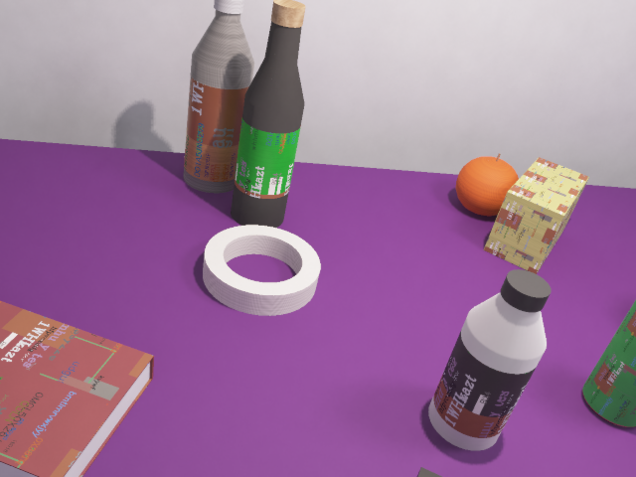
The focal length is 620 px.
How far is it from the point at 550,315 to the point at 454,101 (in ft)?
1.29

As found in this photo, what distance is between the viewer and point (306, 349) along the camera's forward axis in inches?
20.80

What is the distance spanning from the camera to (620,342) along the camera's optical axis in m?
0.50

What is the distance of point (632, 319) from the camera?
487 millimetres

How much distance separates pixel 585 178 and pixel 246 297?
1.468 feet

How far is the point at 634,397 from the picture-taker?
498mm

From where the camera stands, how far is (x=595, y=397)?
52.3 cm

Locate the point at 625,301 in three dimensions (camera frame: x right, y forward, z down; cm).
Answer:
(33.7, 68.2, 6.9)

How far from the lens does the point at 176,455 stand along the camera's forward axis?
16.53 inches

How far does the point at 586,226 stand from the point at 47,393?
2.232 ft

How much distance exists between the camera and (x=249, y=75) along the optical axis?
0.65 metres

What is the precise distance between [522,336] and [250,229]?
29.9cm

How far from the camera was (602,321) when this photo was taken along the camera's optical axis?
64.3 cm

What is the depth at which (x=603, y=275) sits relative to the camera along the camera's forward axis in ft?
2.36

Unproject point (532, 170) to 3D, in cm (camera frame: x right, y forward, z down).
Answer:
(25.2, 73.1, -8.0)

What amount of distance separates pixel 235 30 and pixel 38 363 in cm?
37.7

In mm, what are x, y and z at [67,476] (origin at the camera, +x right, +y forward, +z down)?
(-154, 375, 146)

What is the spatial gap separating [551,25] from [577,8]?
41 mm
